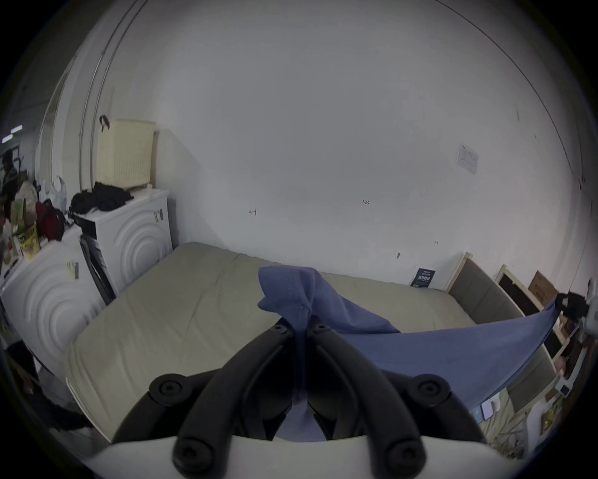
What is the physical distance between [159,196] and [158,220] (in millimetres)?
152

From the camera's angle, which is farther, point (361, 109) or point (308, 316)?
point (361, 109)

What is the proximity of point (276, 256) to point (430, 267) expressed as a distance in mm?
1129

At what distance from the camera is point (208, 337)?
524 mm

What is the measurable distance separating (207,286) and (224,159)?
28.76 inches

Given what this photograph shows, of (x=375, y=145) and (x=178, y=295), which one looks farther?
(x=375, y=145)

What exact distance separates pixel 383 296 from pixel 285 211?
0.776 meters

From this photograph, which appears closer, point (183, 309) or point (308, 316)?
point (308, 316)

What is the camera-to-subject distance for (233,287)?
2.629ft

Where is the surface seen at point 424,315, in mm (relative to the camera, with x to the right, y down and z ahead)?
(723, 434, 792)

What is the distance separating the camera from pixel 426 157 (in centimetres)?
80.3

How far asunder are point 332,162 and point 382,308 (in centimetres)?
83.2

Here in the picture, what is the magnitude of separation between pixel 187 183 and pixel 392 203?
4.362 feet

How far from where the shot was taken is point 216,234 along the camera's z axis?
1141mm

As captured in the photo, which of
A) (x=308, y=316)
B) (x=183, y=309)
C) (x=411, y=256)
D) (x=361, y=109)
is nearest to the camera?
(x=308, y=316)

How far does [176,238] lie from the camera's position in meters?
1.200

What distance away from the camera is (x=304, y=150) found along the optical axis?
0.885 metres

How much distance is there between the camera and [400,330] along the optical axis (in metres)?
0.691

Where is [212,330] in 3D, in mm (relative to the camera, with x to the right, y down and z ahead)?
(-326, 337, 559)

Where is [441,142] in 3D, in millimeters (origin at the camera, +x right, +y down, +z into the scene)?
(874, -600, 743)

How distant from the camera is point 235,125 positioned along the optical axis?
85.2cm

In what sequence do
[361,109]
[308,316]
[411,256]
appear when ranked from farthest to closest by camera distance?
[411,256], [361,109], [308,316]

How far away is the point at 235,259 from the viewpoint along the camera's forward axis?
1.020 metres
